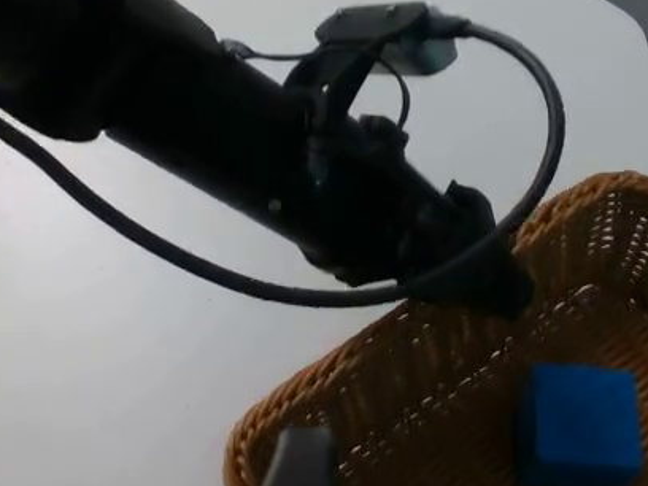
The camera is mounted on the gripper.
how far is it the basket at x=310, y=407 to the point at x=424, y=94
27.5 centimetres
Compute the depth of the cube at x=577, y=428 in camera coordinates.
47.3 centimetres
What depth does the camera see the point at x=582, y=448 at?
46.8 centimetres
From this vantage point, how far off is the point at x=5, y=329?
57.2 centimetres
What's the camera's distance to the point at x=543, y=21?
71.3 centimetres
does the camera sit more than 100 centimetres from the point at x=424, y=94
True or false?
False
